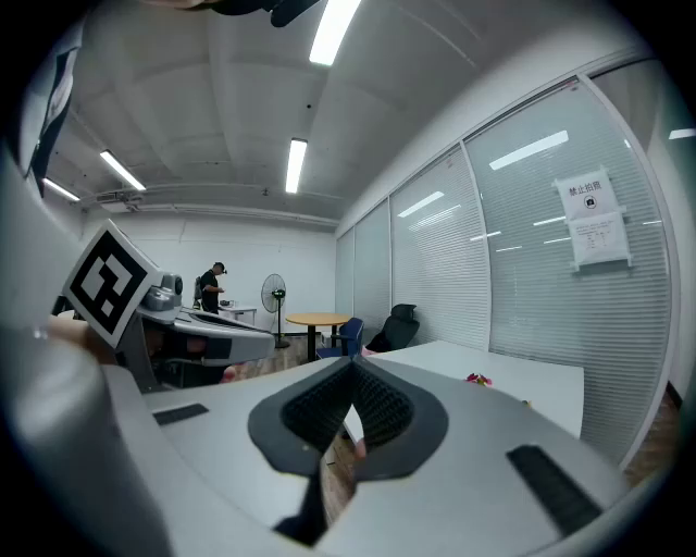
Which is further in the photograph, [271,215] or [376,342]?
[271,215]

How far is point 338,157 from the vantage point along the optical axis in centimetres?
262.9

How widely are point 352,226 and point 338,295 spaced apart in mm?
1481

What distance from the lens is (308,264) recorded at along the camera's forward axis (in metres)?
3.714

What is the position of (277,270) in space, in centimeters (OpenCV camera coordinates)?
(-164.0, -12.7, 346.6)

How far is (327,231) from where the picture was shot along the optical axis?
13.010 ft

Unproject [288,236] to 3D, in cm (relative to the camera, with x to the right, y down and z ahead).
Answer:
(-146.8, -92.0, 363.6)

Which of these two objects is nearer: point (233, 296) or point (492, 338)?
point (492, 338)

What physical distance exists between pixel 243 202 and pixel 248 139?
1469 millimetres

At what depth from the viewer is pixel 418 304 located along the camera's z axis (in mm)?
1504

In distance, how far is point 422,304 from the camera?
145.4cm

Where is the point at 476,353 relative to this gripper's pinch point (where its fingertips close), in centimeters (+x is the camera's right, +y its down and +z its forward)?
(80.6, 43.9, 73.9)

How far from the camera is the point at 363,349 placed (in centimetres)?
136.9

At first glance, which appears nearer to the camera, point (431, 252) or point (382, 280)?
point (431, 252)

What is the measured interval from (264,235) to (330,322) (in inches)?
106.32

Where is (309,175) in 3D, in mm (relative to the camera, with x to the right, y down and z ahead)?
(-896, -2126, 3110)

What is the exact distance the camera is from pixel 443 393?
0.189ft

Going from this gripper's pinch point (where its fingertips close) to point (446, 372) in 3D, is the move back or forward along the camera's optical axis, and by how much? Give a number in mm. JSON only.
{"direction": "forward", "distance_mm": 562}

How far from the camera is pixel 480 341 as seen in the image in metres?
0.915

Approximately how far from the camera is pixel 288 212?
10.625 feet

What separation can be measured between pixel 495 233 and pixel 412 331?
964 mm

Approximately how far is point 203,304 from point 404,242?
330.1 centimetres

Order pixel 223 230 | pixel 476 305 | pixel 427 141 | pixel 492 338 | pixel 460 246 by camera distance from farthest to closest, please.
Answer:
pixel 223 230 → pixel 427 141 → pixel 460 246 → pixel 476 305 → pixel 492 338

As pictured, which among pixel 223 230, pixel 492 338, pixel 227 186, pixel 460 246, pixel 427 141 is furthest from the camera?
pixel 223 230

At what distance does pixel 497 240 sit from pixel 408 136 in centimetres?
175.6

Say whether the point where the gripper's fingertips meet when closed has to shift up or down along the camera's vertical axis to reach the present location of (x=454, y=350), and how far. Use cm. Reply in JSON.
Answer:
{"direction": "down", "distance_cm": 44.7}

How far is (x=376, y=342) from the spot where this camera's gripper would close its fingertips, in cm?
146.6
